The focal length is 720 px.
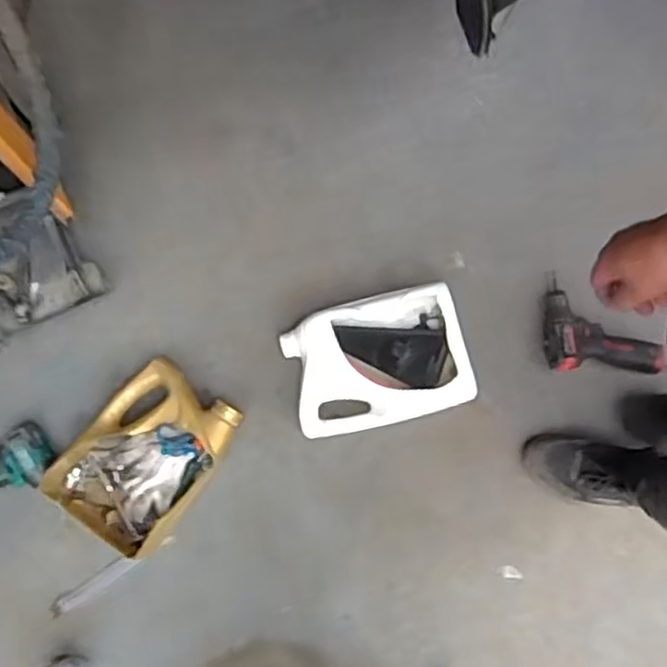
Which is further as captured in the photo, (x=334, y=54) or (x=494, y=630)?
(x=334, y=54)

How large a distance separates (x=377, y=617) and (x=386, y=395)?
1.266ft

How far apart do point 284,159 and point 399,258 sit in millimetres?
282

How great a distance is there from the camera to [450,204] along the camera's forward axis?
4.391ft

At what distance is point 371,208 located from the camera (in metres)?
1.33

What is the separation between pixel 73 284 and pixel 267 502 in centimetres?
49.6

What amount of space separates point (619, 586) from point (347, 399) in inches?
21.94

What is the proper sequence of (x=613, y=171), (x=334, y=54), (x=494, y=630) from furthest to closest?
(x=334, y=54) > (x=613, y=171) > (x=494, y=630)

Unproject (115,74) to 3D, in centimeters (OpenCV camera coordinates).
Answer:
(-43.1, -51.7, 149.4)

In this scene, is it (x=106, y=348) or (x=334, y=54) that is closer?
(x=106, y=348)

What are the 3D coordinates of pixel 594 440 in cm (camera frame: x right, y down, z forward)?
(45.2, 18.5, 120.8)

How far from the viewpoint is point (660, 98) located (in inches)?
53.74

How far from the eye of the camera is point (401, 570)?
1.23 m

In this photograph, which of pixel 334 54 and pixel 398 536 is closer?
pixel 398 536

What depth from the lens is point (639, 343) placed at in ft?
3.94

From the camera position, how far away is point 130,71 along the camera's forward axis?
4.913 feet

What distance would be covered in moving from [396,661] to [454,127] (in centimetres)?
97.4

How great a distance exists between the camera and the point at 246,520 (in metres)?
1.21

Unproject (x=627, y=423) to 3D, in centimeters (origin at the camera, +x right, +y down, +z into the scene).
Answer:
(50.7, 15.6, 120.2)

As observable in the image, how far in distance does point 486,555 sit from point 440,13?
3.445 feet

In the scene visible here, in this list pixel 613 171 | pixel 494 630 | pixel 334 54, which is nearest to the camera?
pixel 494 630

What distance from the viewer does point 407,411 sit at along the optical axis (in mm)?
1195

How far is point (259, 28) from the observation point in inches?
59.25
